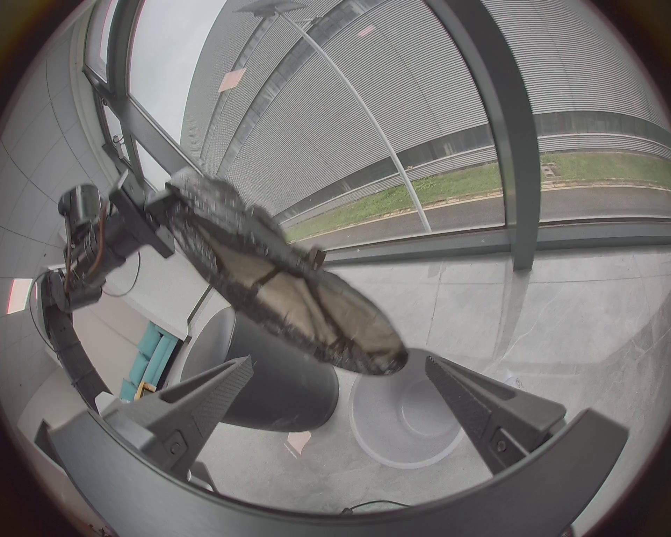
Question: I'd like to know which is nearer the camera: the spot at pixel (383,296) or the spot at pixel (308,199).
Answer: The spot at pixel (383,296).

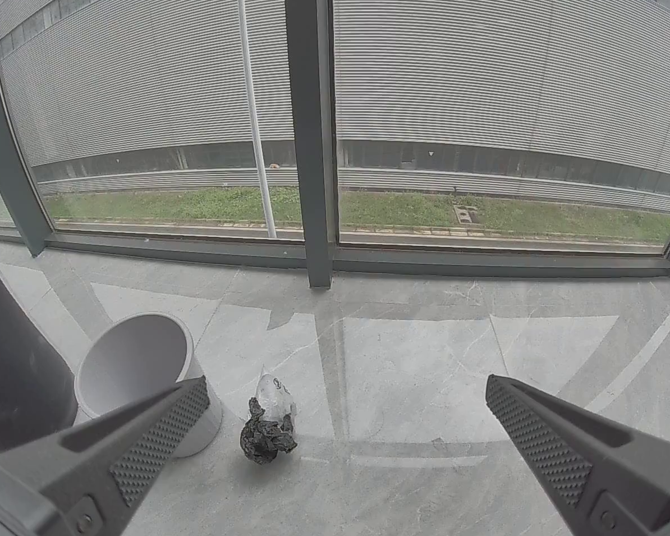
Question: I'd like to know which is nearer the camera: the spot at pixel (229,494) or the spot at pixel (293,246).
Answer: The spot at pixel (229,494).

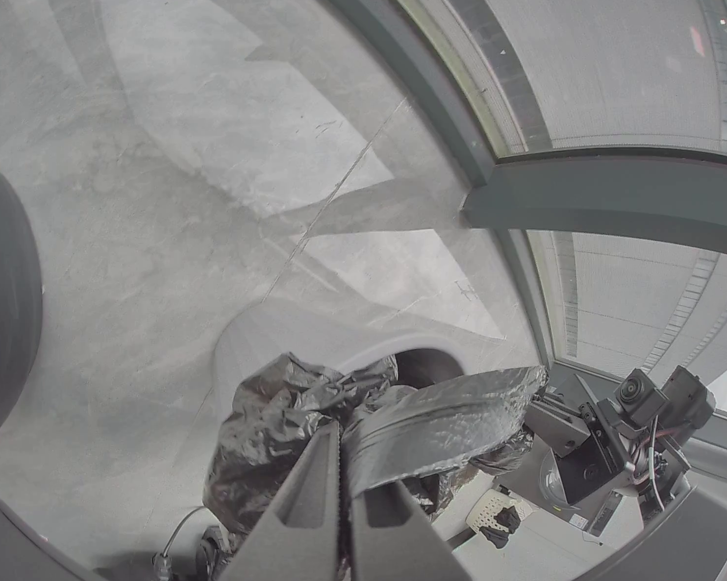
Question: I'd like to know which is nearer the camera: the spot at pixel (152,451) or the spot at pixel (508,487).
Answer: The spot at pixel (152,451).

